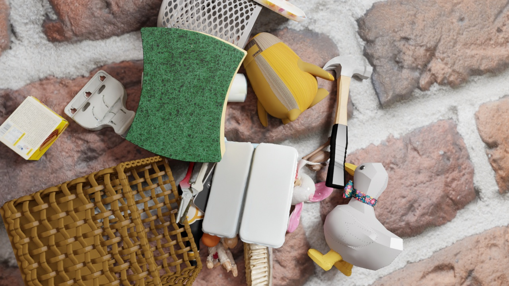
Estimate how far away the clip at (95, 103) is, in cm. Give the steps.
Endpoints: (81, 89), (129, 129)
Physical span ≈ 13.5 cm
Span in pixels = √((129 − 81)² + (129 − 89)²) = 62 px
Focal length ≈ 360 px
Depth = focal length × physical span ÷ span in pixels = 360 × 13.5 ÷ 62 = 78.4 cm
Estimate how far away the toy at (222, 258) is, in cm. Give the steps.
Endpoints: (235, 236), (235, 277)
Physical span ≈ 9.0 cm
Span in pixels = 277 − 236 = 41 px
Depth = focal length × physical span ÷ span in pixels = 360 × 9.0 ÷ 41 = 79.0 cm
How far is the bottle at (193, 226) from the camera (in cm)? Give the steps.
Endpoints: (178, 186), (195, 265)
Physical span ≈ 18.0 cm
Span in pixels = √((195 − 178)² + (265 − 186)²) = 81 px
Depth = focal length × physical span ÷ span in pixels = 360 × 18.0 ÷ 81 = 80.0 cm
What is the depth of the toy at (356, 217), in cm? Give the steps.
Endpoints: (367, 162), (368, 269)
Physical span ≈ 24.2 cm
Span in pixels = √((368 − 367)² + (269 − 162)²) = 107 px
Depth = focal length × physical span ÷ span in pixels = 360 × 24.2 ÷ 107 = 81.4 cm
